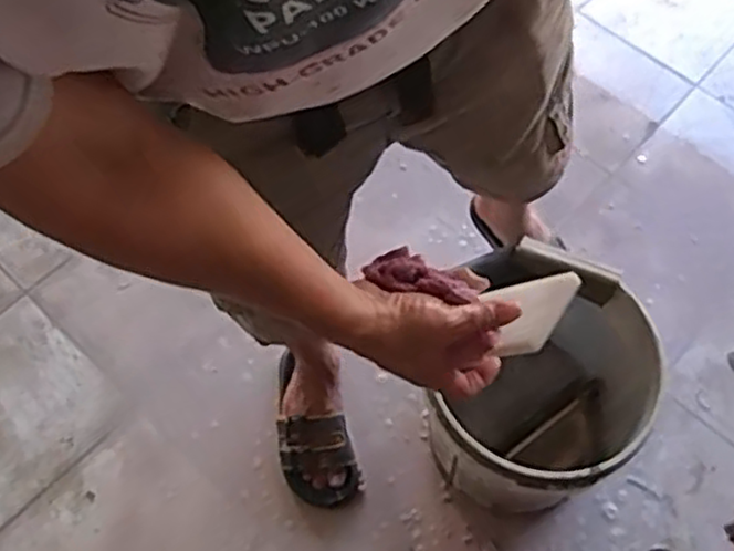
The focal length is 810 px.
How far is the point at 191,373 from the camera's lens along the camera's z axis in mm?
1296

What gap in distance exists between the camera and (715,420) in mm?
1283

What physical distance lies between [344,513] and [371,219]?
1.659 ft

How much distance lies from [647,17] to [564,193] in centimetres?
47.7

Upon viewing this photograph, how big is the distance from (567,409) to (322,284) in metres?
0.72

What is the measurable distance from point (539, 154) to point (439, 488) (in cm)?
59.5

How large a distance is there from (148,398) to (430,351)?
0.79 meters

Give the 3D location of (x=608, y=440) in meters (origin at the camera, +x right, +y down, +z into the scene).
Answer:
(0.346, 0.237, 1.142)

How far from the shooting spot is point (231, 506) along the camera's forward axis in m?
1.20

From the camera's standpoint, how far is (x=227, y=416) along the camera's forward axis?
1266mm

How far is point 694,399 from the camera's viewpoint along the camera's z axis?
129.9 centimetres

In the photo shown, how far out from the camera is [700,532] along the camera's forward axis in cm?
120.7

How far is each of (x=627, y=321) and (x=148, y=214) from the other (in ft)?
2.54

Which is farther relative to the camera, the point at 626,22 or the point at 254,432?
the point at 626,22

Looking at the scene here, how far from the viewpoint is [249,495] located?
121.4 centimetres

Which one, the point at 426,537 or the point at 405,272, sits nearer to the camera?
the point at 405,272

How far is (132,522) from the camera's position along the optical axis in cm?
120.9

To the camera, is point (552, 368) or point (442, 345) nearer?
point (442, 345)

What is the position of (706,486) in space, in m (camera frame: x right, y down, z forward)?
(0.529, 0.328, 1.236)

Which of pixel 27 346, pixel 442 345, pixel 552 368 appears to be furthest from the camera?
pixel 27 346

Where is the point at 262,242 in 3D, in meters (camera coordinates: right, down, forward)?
(-0.065, -0.020, 0.505)

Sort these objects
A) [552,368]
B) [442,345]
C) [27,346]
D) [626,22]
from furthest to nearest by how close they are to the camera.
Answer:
[626,22], [27,346], [552,368], [442,345]

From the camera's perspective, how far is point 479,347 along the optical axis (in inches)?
24.72
